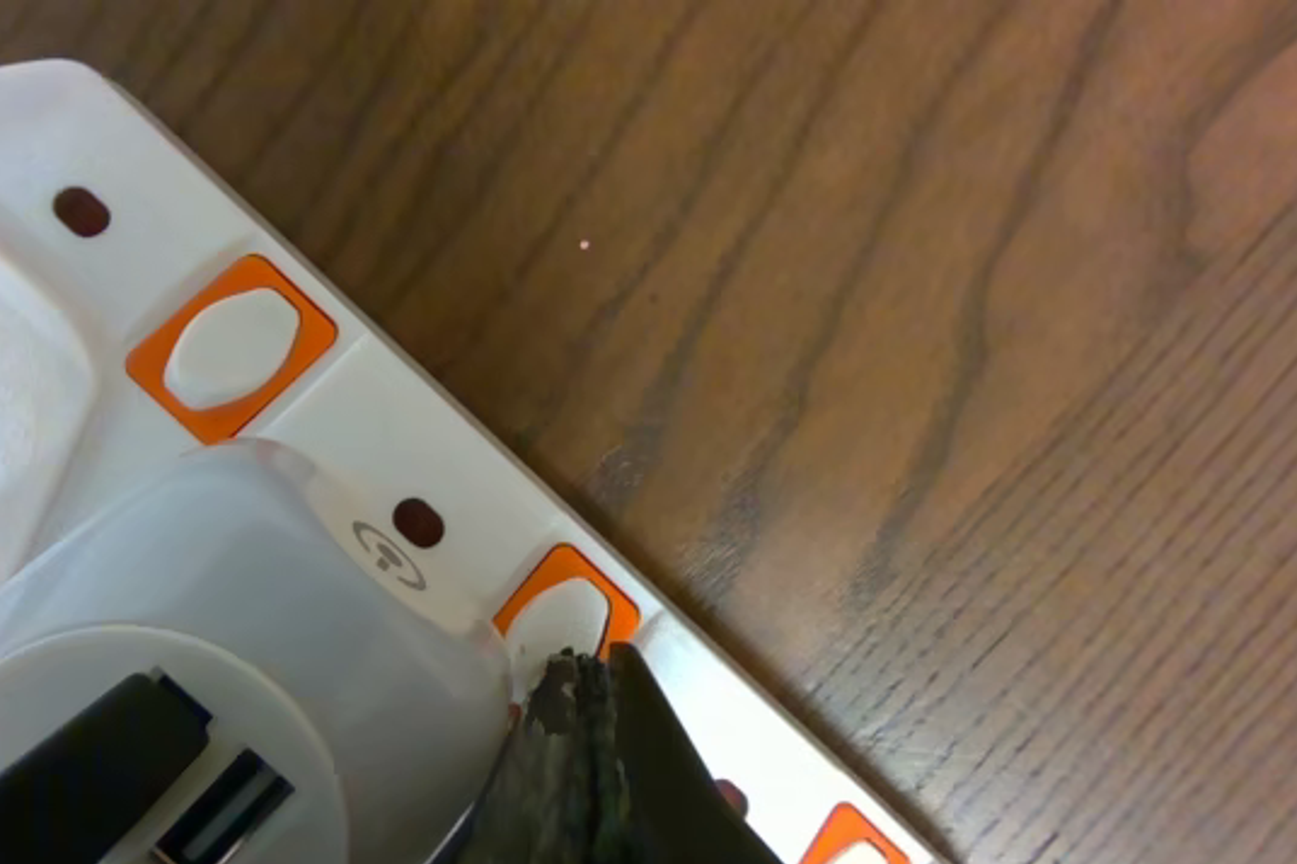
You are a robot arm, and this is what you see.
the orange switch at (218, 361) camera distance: 96 mm.
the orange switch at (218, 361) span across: 22 mm.
